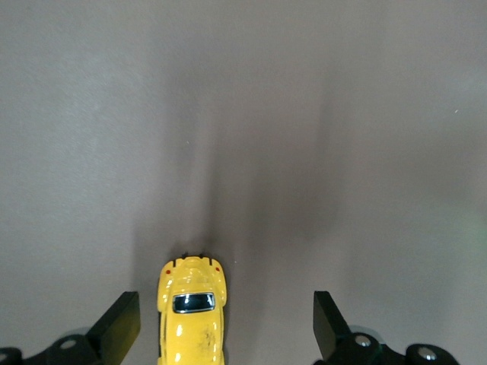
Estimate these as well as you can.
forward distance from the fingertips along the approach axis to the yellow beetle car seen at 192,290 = 0.021m
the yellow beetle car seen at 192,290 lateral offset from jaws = Left by 0.024m
